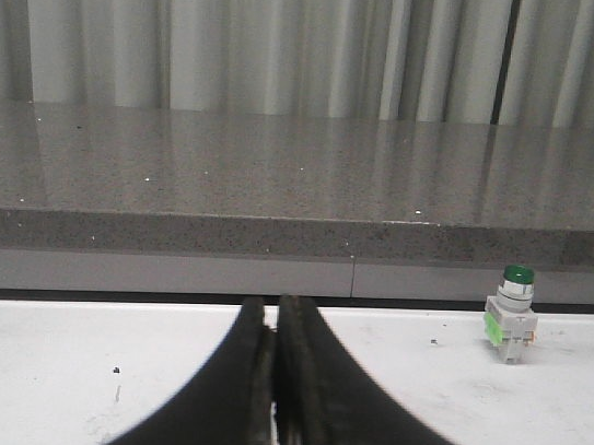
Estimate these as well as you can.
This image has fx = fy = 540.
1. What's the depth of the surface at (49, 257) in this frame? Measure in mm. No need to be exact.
518 millimeters
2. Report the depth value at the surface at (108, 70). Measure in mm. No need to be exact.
1078 millimeters
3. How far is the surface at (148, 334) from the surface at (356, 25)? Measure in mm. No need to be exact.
797 millimeters
